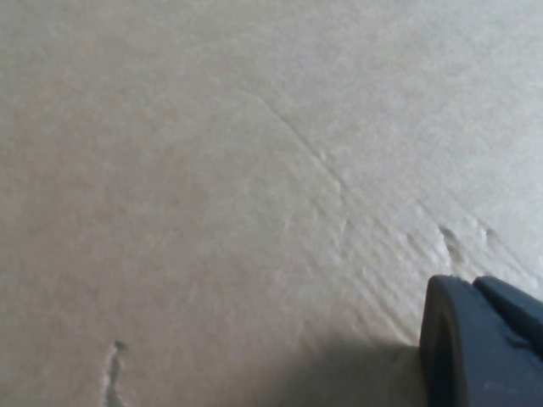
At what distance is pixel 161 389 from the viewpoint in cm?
13.0

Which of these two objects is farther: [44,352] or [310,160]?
[310,160]

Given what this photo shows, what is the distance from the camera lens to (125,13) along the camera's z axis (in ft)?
0.65

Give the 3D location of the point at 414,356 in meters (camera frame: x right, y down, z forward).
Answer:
(0.043, 0.043, 0.150)

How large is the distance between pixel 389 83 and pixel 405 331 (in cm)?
10.5

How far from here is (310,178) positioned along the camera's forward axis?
17.6 centimetres

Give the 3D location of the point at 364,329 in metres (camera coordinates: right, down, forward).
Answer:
(0.029, 0.035, 0.151)

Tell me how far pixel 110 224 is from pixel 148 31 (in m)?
0.09

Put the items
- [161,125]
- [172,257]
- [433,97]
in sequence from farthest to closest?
[433,97], [161,125], [172,257]

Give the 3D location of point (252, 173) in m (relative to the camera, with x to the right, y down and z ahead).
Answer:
(-0.005, -0.012, 0.171)

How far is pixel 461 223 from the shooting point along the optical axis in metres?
0.18

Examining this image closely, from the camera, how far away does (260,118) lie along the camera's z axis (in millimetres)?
185

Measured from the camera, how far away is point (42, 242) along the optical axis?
0.468 ft

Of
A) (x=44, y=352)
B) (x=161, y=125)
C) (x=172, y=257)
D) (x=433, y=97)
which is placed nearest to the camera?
(x=44, y=352)

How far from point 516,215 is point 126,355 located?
5.61 inches

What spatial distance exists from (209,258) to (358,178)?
6.3 cm

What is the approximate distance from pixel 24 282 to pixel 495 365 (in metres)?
0.11

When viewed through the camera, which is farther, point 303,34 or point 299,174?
point 303,34

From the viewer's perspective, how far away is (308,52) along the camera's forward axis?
21.0 cm

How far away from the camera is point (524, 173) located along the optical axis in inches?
7.92

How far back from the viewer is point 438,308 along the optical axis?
0.351ft

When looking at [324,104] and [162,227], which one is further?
[324,104]

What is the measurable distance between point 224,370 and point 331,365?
0.03 meters
